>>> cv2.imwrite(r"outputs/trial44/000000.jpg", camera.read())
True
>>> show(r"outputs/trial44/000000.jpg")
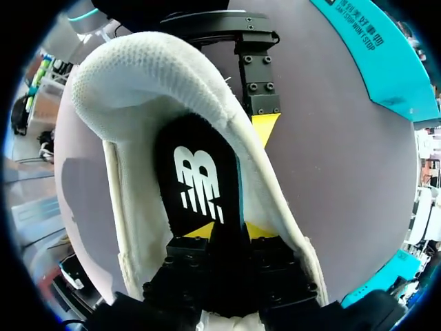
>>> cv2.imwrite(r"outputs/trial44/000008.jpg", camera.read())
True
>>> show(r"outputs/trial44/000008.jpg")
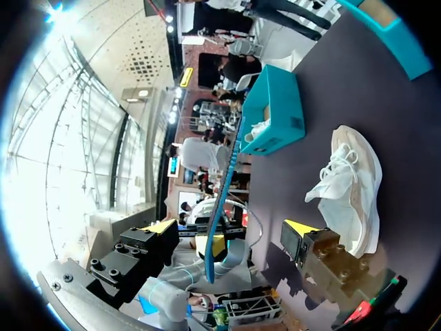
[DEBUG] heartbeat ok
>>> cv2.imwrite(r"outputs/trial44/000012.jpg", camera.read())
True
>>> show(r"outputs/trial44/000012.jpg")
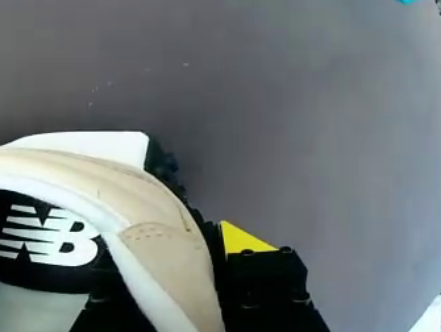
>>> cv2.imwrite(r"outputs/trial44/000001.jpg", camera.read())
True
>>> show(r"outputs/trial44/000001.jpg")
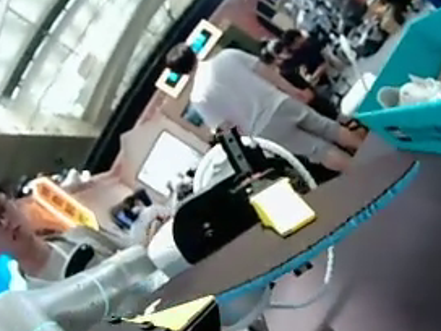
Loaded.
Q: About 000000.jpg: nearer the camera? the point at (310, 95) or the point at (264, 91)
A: Should be the point at (264, 91).
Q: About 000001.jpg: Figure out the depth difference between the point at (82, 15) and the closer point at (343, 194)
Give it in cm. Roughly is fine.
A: The point at (82, 15) is 561 cm farther back.
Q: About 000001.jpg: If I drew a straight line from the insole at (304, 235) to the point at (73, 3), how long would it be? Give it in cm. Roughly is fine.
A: Best guess: 679 cm.
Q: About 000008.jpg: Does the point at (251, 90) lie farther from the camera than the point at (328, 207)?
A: yep
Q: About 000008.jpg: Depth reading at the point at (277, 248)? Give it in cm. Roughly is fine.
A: The depth is 53 cm.
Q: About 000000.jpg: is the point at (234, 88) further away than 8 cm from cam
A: yep
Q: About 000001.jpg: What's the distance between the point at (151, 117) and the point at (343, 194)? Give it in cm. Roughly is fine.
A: ~773 cm
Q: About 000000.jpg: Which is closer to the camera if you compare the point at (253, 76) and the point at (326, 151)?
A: The closer one is the point at (253, 76).
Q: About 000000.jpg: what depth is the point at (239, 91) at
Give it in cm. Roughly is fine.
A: The point at (239, 91) sits about 13 cm away.
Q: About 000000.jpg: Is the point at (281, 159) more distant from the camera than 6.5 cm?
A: yep
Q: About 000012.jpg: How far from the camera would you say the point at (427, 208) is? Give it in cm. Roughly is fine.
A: Depth: 38 cm.
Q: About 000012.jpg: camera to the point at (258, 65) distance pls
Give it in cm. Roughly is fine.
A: It's roughly 21 cm from the lens.
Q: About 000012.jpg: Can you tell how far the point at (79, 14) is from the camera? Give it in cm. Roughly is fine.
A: About 15 cm from the camera.
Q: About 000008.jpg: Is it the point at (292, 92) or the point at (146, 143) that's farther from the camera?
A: The point at (146, 143) lies farther out.
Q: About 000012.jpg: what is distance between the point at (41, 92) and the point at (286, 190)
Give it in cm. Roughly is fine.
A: 20 cm
